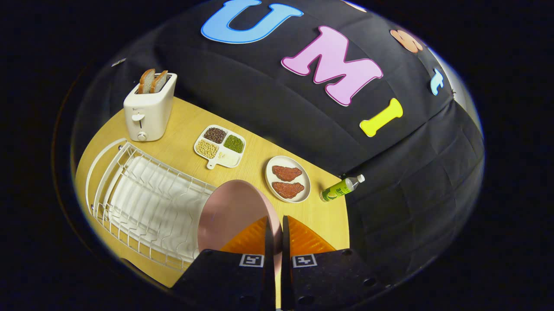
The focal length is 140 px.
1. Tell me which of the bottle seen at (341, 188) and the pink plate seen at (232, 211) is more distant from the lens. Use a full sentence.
Between the bottle seen at (341, 188) and the pink plate seen at (232, 211), the greater distance from the camera belongs to the bottle.
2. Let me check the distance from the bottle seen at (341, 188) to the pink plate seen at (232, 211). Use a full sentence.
As the crow flies, the bottle seen at (341, 188) to the pink plate seen at (232, 211) is 42.6 cm.
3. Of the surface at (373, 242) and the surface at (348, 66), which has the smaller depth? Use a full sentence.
Measured from the camera, the closer of the surface at (373, 242) and the surface at (348, 66) is the surface at (348, 66).
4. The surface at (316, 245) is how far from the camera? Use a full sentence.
The camera sees the surface at (316, 245) at a depth of 8.4 cm.
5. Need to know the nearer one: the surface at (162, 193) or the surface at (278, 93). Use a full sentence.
Of the surface at (162, 193) and the surface at (278, 93), the one in front from the camera's view is the surface at (162, 193).
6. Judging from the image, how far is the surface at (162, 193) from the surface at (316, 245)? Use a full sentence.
The estimated distance from the surface at (316, 245) to the surface at (162, 193) is 34.7 cm.
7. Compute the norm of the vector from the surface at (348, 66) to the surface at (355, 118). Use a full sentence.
The Euclidean distance from the surface at (348, 66) to the surface at (355, 118) measures 29.4 cm.
